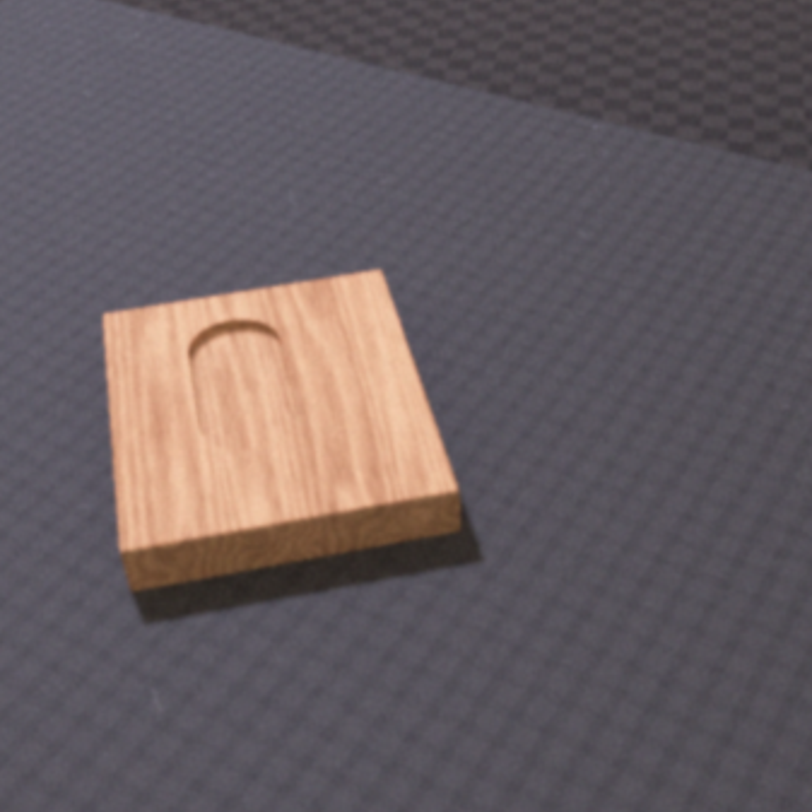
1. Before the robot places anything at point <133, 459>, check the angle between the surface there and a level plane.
about 0 deg
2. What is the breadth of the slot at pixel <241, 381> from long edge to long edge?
about 0.03 metres
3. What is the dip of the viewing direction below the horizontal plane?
about 40 deg
